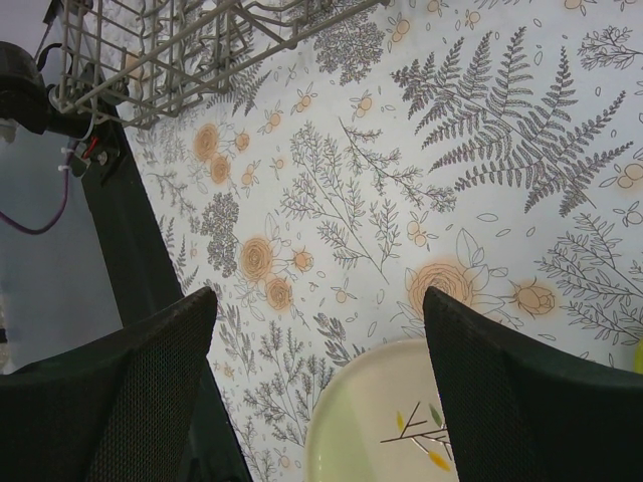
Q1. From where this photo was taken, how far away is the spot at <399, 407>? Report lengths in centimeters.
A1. 26.3cm

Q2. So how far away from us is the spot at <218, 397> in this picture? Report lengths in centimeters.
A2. 37.7cm

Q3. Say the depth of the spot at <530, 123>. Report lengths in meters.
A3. 0.234m

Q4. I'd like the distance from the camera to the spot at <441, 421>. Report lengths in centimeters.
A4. 24.6cm

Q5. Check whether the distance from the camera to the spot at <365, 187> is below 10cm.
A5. No

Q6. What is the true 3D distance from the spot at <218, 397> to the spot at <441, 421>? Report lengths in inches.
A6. 8.7in

